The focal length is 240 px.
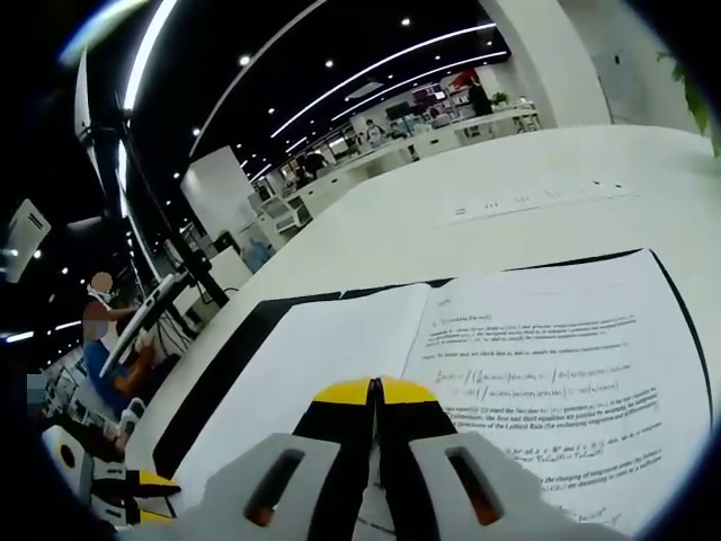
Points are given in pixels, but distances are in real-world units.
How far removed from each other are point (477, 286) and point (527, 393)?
92 mm

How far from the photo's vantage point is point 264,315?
33.1cm

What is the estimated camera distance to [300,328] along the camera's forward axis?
0.822ft

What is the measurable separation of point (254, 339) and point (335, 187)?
238.6 centimetres

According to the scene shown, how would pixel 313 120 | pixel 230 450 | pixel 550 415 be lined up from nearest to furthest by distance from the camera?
1. pixel 550 415
2. pixel 230 450
3. pixel 313 120

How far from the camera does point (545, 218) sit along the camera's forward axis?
0.660 feet

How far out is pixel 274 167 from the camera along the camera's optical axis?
5196mm

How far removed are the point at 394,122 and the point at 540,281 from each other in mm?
5937

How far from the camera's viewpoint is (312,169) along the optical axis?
4.386 meters

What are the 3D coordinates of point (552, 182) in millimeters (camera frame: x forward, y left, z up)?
(252, -268, 139)

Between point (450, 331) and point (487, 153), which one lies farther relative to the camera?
point (487, 153)

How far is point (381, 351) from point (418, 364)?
3.4 centimetres

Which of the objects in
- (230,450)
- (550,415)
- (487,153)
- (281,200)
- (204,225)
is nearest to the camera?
(550,415)

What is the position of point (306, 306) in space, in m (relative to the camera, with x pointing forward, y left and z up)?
(0.288, 0.079, -0.037)

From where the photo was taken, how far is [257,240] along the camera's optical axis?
3.917 m

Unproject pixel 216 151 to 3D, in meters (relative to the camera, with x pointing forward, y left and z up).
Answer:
(3.600, 3.120, 2.543)

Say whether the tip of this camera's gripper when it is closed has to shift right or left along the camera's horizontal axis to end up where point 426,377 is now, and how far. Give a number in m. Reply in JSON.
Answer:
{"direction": "right", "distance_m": 0.028}

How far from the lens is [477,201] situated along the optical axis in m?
0.310

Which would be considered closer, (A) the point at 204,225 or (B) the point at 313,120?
(A) the point at 204,225

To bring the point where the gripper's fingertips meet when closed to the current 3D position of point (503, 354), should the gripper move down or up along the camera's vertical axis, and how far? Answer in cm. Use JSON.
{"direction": "up", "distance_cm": 1.9}

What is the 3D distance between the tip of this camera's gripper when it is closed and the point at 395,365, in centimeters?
2.4

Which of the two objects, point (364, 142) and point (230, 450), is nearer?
point (230, 450)

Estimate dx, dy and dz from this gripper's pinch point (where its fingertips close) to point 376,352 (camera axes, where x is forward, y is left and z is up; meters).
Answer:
(0.039, -0.001, 0.008)

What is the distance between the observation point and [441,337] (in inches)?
5.69

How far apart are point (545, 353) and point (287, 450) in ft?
0.411

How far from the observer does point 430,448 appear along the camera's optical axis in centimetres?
5.5

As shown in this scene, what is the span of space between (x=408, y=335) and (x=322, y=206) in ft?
8.802
